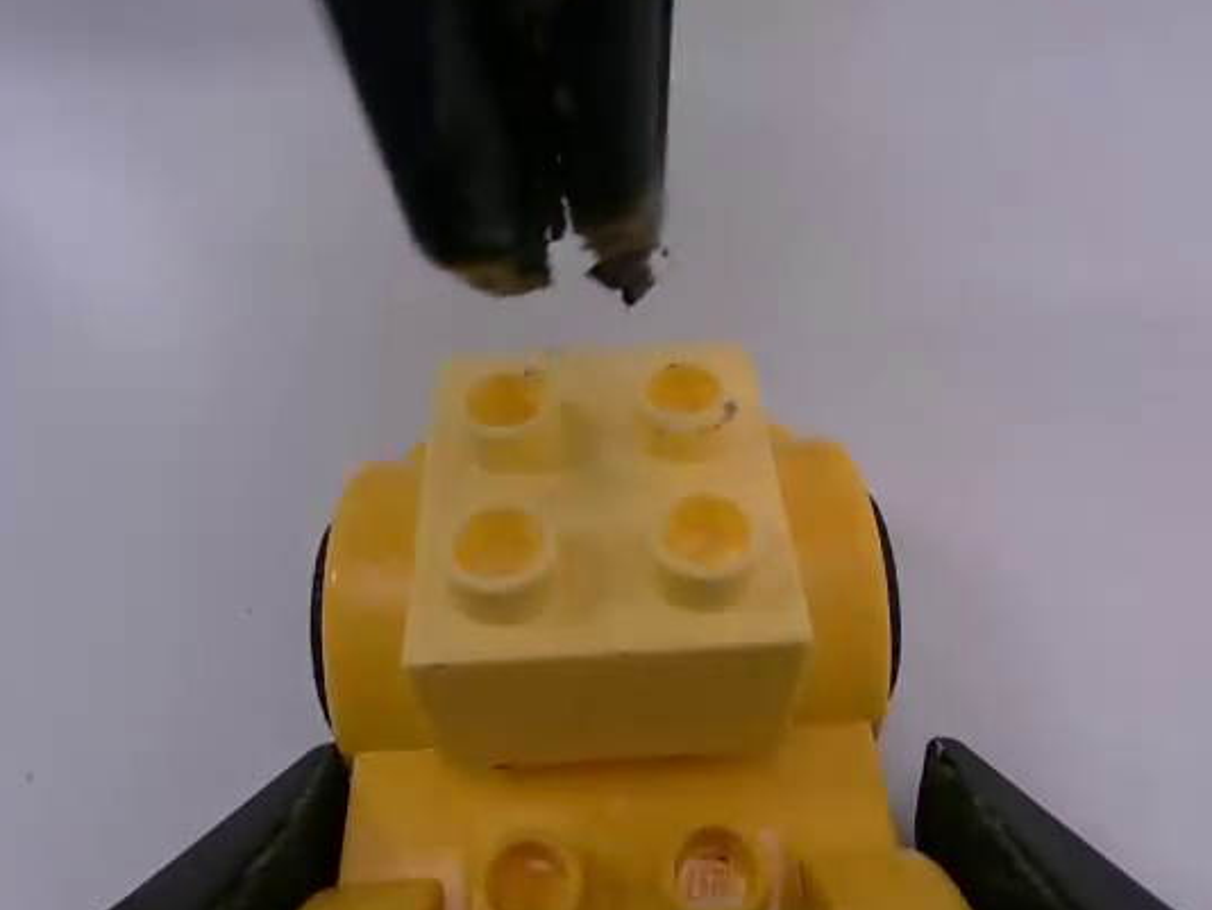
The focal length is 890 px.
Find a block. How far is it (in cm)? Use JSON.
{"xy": [604, 607], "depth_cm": 7.2}
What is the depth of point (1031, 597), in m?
0.120
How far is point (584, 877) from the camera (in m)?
0.078
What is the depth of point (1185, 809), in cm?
10.2
